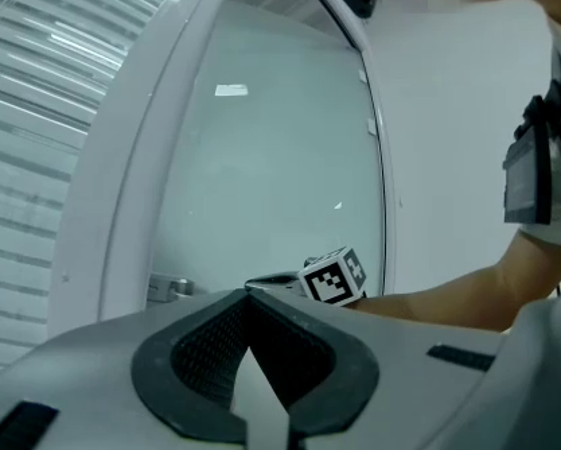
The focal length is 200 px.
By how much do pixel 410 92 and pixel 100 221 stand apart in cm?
156.3

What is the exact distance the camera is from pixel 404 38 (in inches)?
42.41

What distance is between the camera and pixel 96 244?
108 mm

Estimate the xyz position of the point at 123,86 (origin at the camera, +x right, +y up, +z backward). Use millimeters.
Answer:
(-125, 111, -110)

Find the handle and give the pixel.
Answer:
[167, 286]

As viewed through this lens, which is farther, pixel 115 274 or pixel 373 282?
pixel 373 282

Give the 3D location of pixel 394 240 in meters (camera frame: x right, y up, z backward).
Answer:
(0.496, -0.075, -0.861)

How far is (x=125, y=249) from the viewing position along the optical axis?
0.411ft

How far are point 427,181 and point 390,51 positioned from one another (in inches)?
41.12

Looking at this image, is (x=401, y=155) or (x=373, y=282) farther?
(x=401, y=155)

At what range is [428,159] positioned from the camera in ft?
3.161

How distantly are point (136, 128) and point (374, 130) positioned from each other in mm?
1036

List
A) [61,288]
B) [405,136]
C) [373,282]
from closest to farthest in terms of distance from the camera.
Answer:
[61,288]
[373,282]
[405,136]

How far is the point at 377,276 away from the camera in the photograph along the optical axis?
798 mm

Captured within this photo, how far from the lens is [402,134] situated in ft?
3.463

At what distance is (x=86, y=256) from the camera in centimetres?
10.3

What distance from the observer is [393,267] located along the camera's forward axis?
0.844 meters

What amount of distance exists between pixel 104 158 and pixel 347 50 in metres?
1.254
